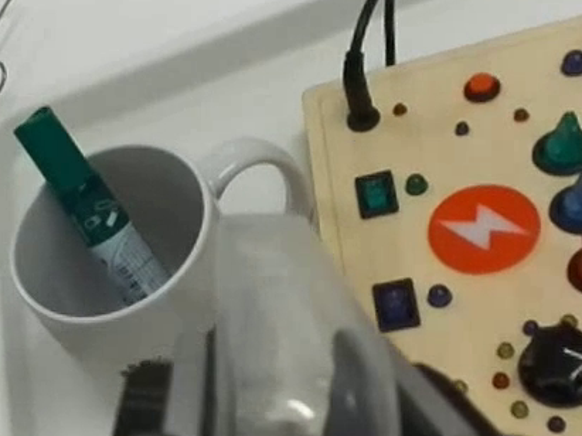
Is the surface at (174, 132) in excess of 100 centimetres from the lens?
Nope.
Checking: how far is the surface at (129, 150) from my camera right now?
About 42.0 centimetres.
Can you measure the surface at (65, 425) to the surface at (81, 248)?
About 9.6 centimetres.
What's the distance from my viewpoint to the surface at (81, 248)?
About 42.9 centimetres.
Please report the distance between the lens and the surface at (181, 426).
About 13.4 centimetres.
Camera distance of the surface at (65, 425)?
About 47.2 centimetres.
